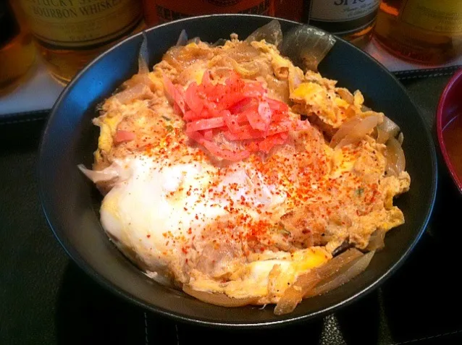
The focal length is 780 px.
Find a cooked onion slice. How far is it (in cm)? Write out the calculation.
Pixel: (313, 280)
Edges: (274, 309), (356, 249)
Apparent size = sqrt((356 - 274)^2 + (309 - 249)^2) = 102 px
True size ≈ 4.4 cm
Distance = focal length * true size / apparent size = 780 * 4.4 / 102 = 33.6 cm
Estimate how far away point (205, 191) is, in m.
0.366
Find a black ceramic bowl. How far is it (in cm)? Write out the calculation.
Pixel: (82, 194)
Edges: (39, 174), (436, 174)
Apparent size = 436 - 39 = 397 px
True size ≈ 18.9 cm
Distance = focal length * true size / apparent size = 780 * 18.9 / 397 = 37.1 cm
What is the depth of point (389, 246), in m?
0.352
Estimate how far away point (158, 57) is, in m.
0.418
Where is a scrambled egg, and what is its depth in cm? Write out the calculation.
Pixel: (244, 195)
Edges: (94, 167), (405, 191)
Apparent size = sqrt((405 - 94)^2 + (191 - 167)^2) = 312 px
True size ≈ 14.7 cm
Distance = focal length * true size / apparent size = 780 * 14.7 / 312 = 36.8 cm
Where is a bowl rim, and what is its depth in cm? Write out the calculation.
Pixel: (214, 323)
Edges: (40, 187), (426, 228)
Apparent size = sqrt((426 - 40)^2 + (228 - 187)^2) = 388 px
True size ≈ 16.2 cm
Distance = focal length * true size / apparent size = 780 * 16.2 / 388 = 32.6 cm
